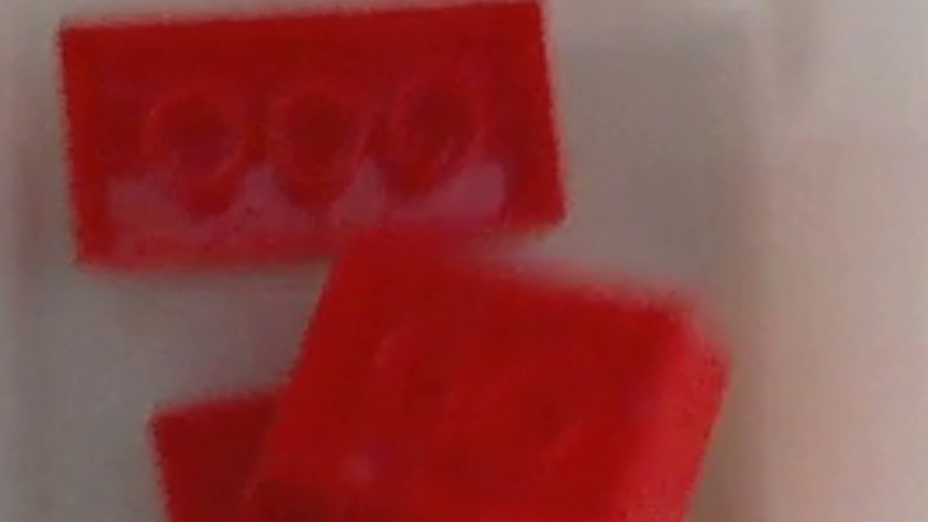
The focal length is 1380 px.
Dragging the red lego @ (250,138) to the left in the image: away from the centre or toward the centre?
A. away from the centre B. toward the centre
A.
If this image were projected onto a see-through screen, is the red lego @ (250,138) on the right or left for viewers behind the screen?
A. left B. right
B.
